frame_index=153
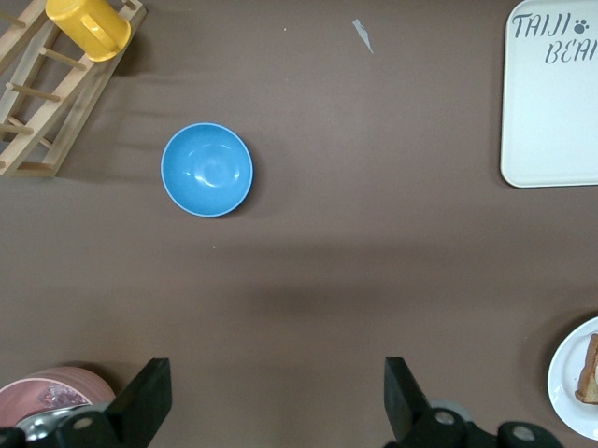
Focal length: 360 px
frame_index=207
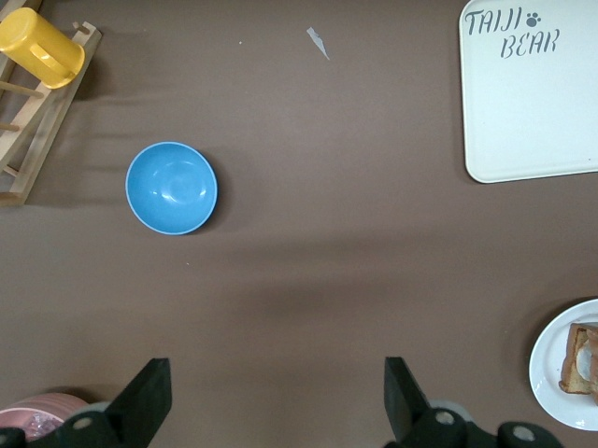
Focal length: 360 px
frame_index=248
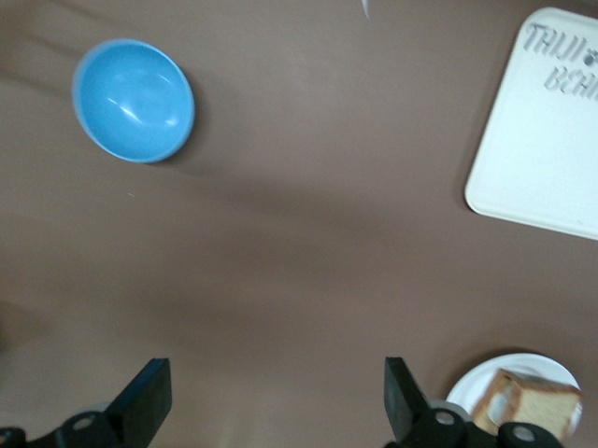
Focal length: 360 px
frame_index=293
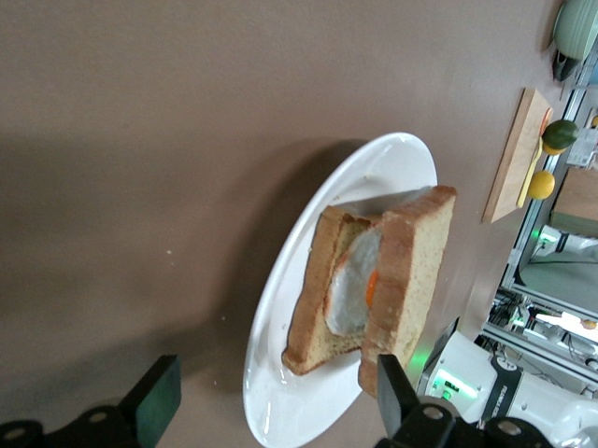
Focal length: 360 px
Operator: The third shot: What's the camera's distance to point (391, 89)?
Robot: 46.5 cm.
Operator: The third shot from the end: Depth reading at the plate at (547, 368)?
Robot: 57.4 cm.
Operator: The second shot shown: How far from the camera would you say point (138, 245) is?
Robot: 58.6 cm.
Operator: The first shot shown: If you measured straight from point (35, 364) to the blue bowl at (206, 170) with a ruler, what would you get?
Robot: 46.9 cm.
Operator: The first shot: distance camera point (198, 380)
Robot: 62.3 cm.
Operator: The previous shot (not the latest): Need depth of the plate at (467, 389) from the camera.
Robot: 58.0 cm.
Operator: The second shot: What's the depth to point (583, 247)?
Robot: 55.6 cm.
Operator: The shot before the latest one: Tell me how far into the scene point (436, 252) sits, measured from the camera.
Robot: 52.7 cm.
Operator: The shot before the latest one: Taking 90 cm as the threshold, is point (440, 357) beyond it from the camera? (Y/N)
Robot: N.
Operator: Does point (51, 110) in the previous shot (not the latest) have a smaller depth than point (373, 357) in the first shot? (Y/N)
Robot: Y.
